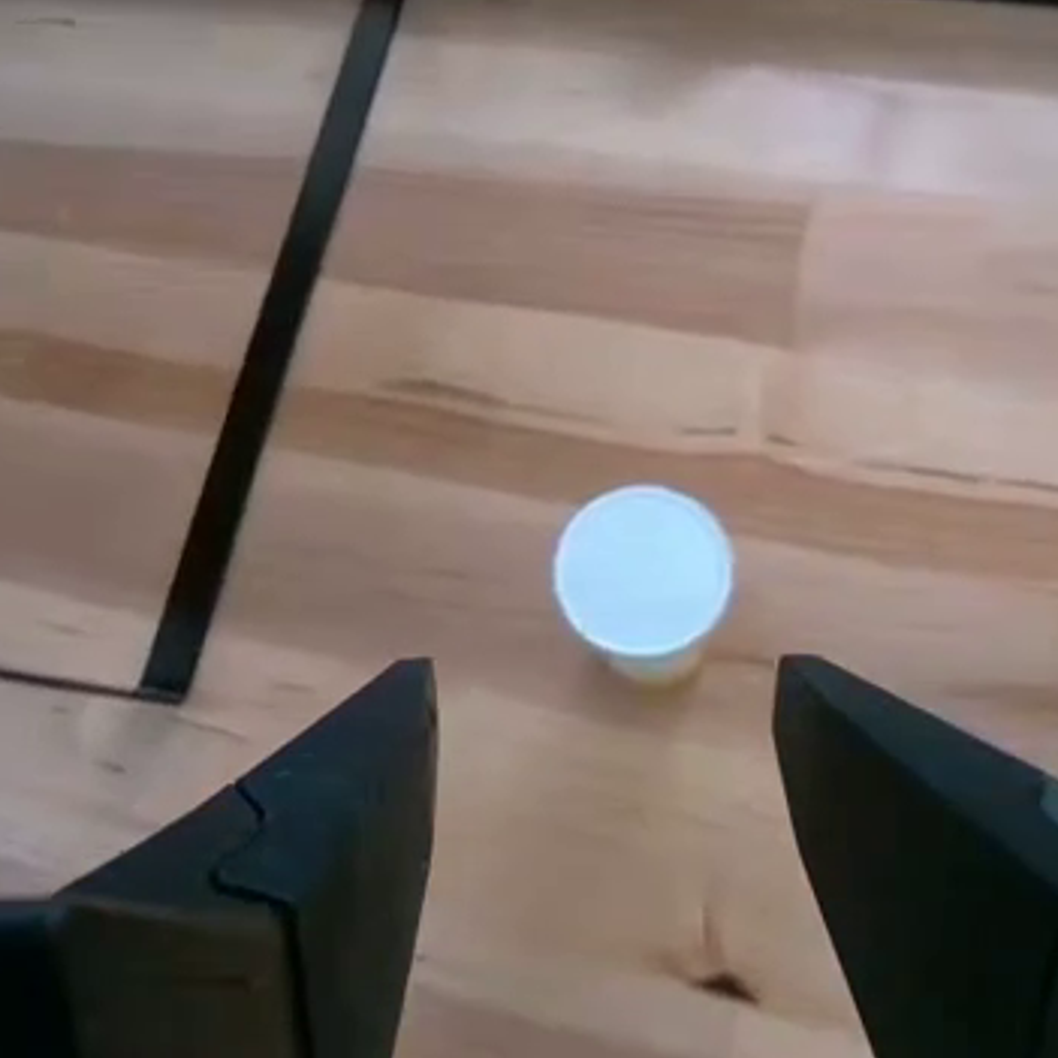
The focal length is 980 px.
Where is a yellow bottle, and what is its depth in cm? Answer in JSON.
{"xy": [643, 577], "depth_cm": 14.4}
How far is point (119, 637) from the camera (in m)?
0.221
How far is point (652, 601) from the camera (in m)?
0.143
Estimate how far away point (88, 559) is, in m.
0.228
